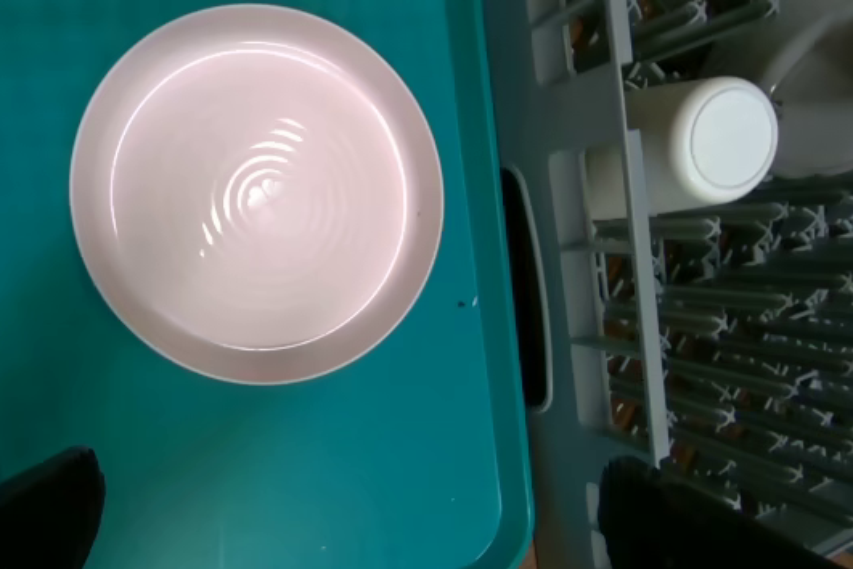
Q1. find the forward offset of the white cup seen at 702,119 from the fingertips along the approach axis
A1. 17.0 centimeters

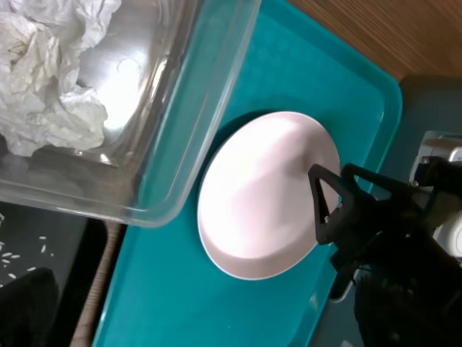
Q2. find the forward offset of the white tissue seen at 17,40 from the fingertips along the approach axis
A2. 11.8 centimeters

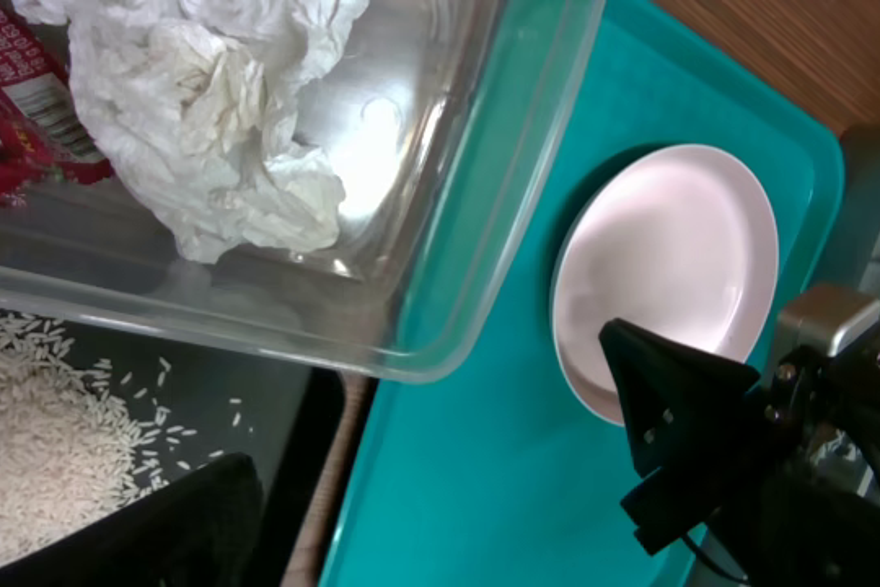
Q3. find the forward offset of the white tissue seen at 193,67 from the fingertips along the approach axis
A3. 11.8 centimeters

